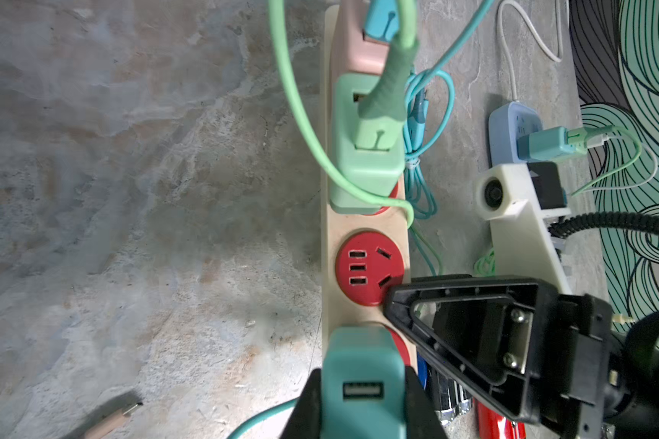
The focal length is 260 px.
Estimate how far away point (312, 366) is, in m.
0.201
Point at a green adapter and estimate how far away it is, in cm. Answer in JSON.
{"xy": [373, 169], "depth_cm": 9.8}
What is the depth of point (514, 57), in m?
0.396
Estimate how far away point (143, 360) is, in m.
0.150
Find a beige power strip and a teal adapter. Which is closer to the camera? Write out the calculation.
Beige power strip: pixel (342, 313), depth ≈ 13.2 cm
Teal adapter: pixel (363, 373), depth ≈ 8.2 cm
Comparison: 8.2 < 13.2
Closer to the camera: teal adapter
